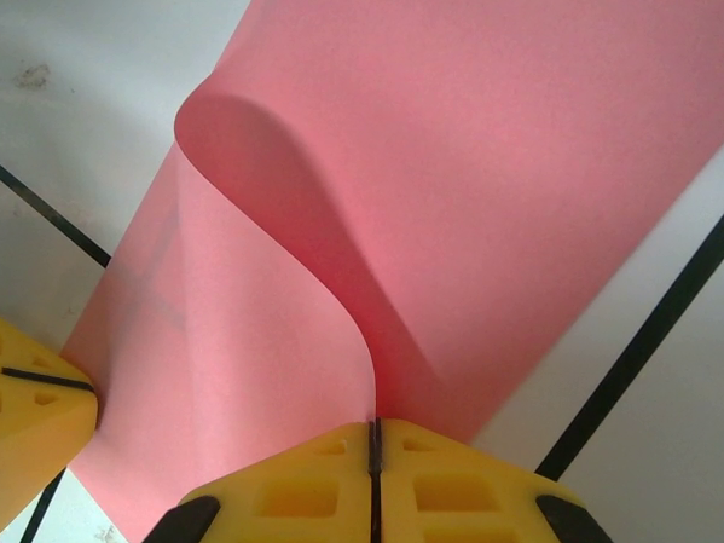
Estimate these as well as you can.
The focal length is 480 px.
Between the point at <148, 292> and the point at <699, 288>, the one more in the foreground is the point at <699, 288>.
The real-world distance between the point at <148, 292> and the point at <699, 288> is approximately 118 millimeters.
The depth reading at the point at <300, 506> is 71 millimeters.
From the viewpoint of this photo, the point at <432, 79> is 93 millimeters away.
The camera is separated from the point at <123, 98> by 123 millimeters.
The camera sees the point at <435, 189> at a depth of 92 millimeters.
